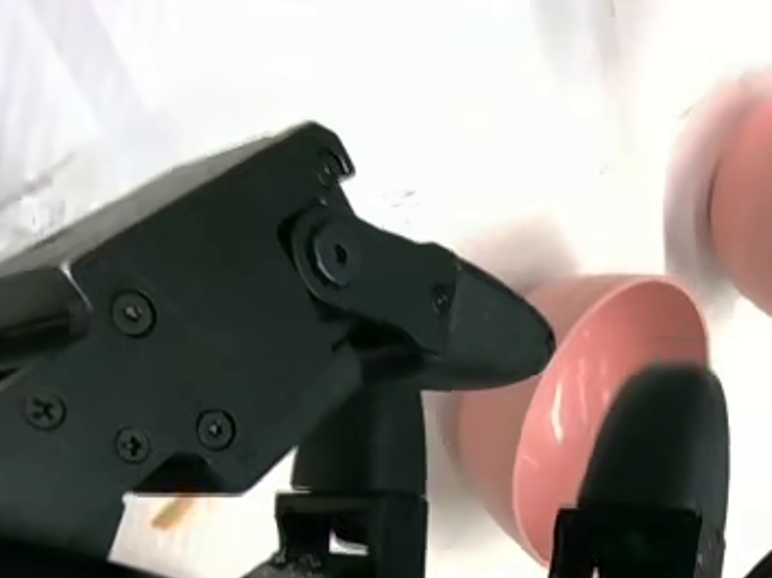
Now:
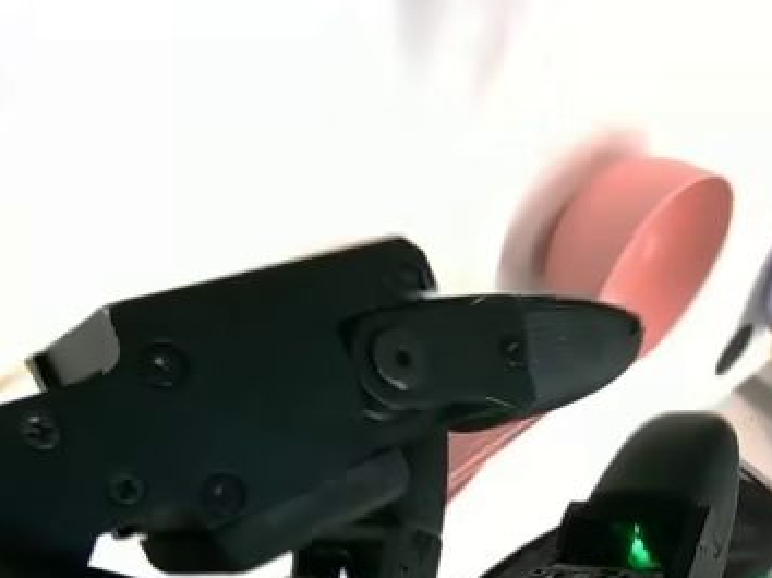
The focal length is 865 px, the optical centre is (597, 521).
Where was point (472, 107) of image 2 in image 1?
[597, 82]
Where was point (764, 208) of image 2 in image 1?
out of view
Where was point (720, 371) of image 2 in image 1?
out of view
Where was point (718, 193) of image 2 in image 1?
out of view
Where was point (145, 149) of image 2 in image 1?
hidden
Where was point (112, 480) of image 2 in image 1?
on the gripper
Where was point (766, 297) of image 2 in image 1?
out of view
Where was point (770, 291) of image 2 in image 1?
out of view
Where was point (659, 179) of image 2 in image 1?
out of view
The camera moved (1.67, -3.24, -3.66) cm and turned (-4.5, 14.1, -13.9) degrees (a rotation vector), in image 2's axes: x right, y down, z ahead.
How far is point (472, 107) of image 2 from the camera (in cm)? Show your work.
In image 1: (597, 82)
Lens distortion: small
With the camera's turn undone = (597, 82) rotated by (4.5, -14.1, 13.9) degrees = (500, -27)
Shift in y = -27 - 107 = -134 px
Pixels from centre = -27 - 521 = -548 px
Depth = (focal length × move down - pixels from centre × move ahead) / shift = (865 × (-3.24) - (-548) × (-3.66)) / (-134) = (-2802.6 - 2005.68) / (-134) = -4808.28 / (-134) = 35.9 cm
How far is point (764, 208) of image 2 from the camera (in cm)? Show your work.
In image 1: out of view, so can't triangulate
Estimated depth ≈ 67.2 cm
